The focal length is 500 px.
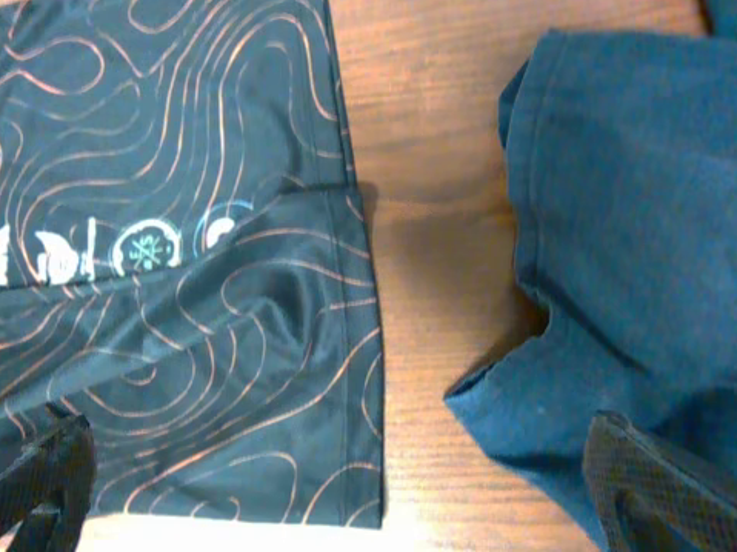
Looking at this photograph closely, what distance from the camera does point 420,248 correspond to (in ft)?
0.899

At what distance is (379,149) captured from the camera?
28.8 centimetres

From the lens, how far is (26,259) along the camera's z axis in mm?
287

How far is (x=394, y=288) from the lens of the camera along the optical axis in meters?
0.270

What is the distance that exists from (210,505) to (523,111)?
0.824 feet

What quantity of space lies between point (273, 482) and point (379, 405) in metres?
0.067

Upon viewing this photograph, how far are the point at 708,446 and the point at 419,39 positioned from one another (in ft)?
0.843

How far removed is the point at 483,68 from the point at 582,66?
66 millimetres

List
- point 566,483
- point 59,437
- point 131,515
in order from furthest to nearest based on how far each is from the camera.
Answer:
point 131,515
point 566,483
point 59,437

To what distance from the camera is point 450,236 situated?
0.900 feet

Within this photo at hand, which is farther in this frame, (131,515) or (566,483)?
(131,515)

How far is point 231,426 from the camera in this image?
0.849 feet

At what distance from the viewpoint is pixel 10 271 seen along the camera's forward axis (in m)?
0.286

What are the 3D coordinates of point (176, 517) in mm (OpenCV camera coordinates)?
(-99, 124, 250)

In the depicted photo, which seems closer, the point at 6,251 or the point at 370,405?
the point at 370,405

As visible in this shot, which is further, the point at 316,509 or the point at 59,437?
the point at 316,509

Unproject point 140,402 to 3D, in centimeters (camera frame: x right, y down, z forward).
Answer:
(-12.5, 6.9, 26.5)

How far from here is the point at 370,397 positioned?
0.845ft

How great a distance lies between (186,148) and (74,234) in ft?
0.280

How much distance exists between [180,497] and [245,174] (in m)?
0.181

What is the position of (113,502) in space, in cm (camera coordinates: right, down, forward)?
(-13.4, 11.9, 25.3)

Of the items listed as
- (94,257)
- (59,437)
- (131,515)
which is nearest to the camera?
(59,437)

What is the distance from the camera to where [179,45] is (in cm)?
31.3
